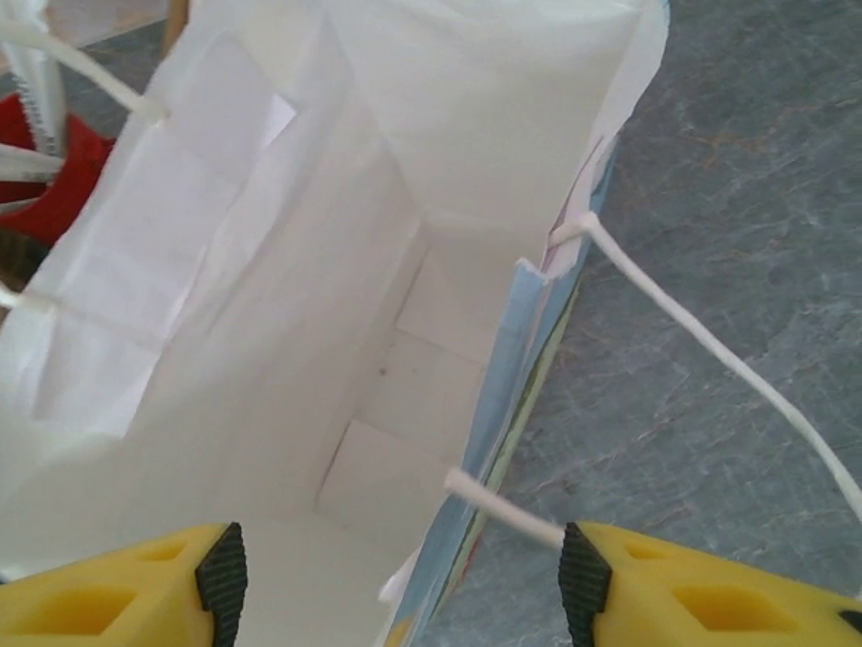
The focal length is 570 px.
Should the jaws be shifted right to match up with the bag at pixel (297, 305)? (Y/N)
N
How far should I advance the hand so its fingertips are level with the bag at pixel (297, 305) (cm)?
18.8
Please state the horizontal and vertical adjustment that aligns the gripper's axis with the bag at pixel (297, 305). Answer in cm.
left 5.0, down 3.7
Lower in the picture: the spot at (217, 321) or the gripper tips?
the gripper tips
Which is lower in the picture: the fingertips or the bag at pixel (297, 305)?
the fingertips
